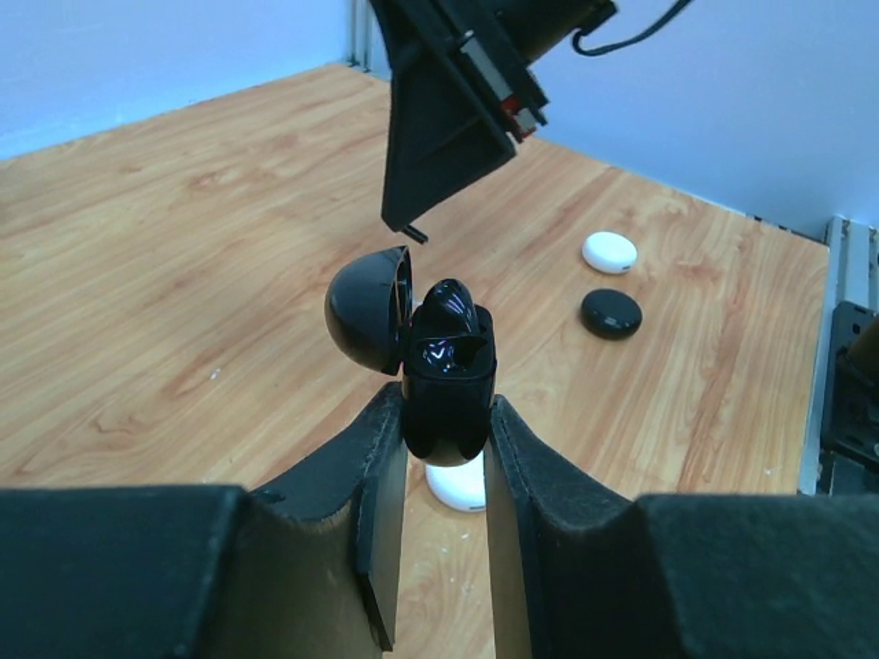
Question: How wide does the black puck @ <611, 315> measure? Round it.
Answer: 5 cm

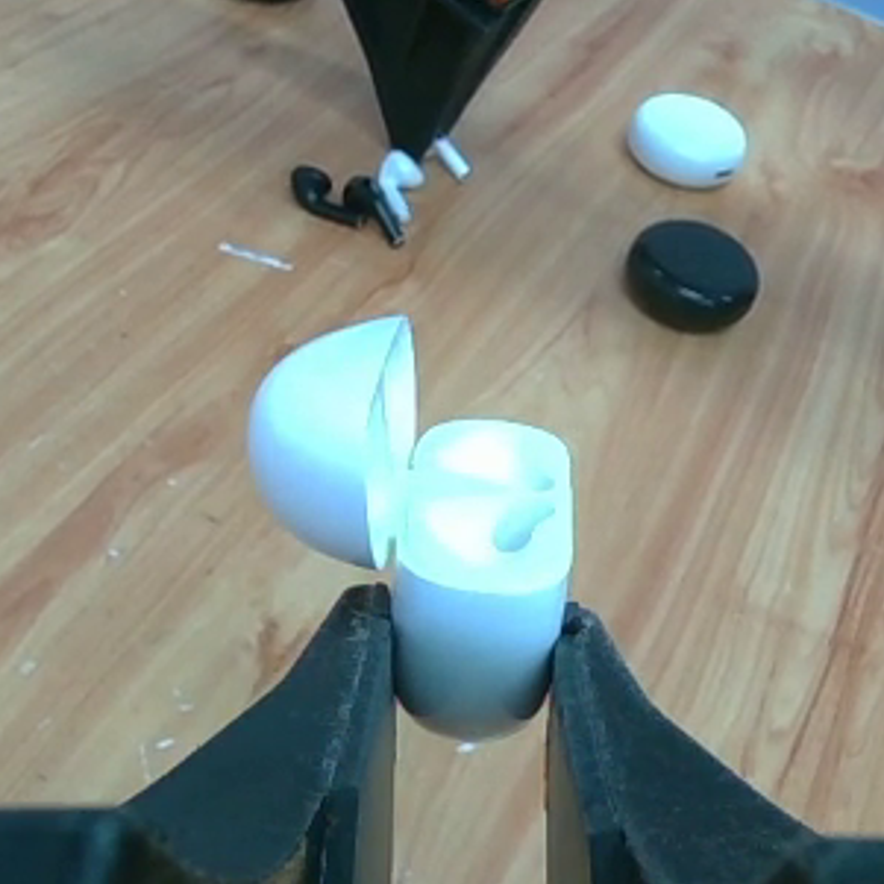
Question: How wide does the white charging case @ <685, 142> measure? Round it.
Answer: 5 cm

